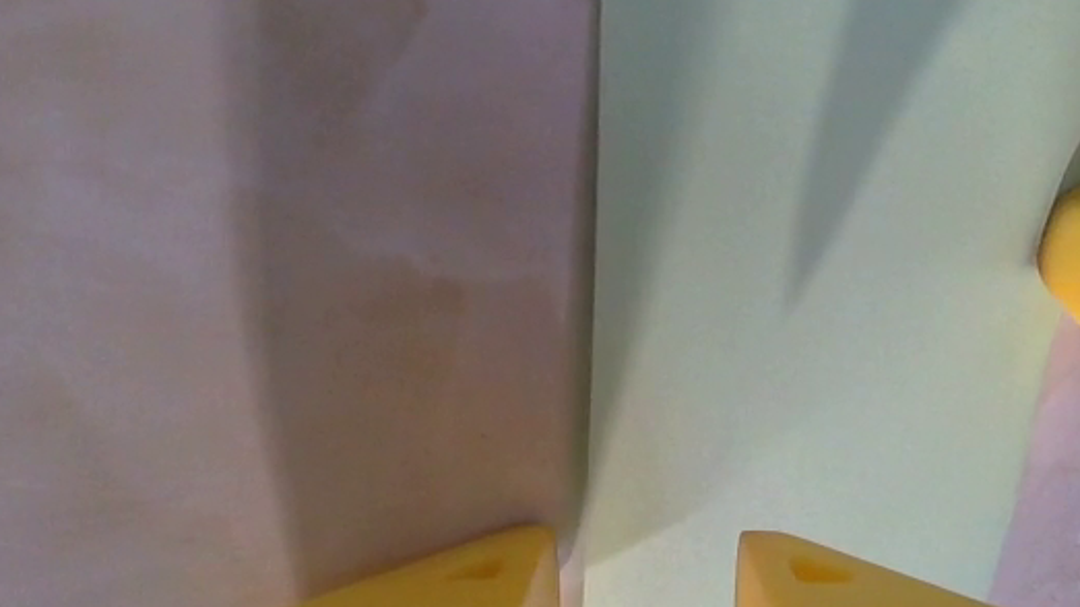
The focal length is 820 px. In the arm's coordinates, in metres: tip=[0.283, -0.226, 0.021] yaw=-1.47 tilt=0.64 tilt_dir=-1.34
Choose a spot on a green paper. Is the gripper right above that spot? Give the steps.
Green paper: at (860, 184)
Spot straight below the gripper: (612, 535)
Gap right in the image ≈ 0.037 m
Gap up in the image ≈ 0.039 m
Image right, in the arm's axes = (cos(yaw), sin(yaw)) = (cos(-1.47), sin(-1.47)) = (0.101, -0.995)
Image up, in the arm's axes = (-sin(yaw), cos(yaw)) = (0.995, 0.101)
Move = gap right · image right + gap up · image up = 0.037 · (0.101, -0.995) + 0.039 · (0.995, 0.101) = (0.043, -0.033) m
New position = tip + move = (0.283, -0.226) + (0.043, -0.033) = (0.326, -0.259) m
Length of the move = √(0.043² + (-0.033)²) = 0.054 m
Lined up (within 0.02 m)? 0.054 ≥ 0.02, so no
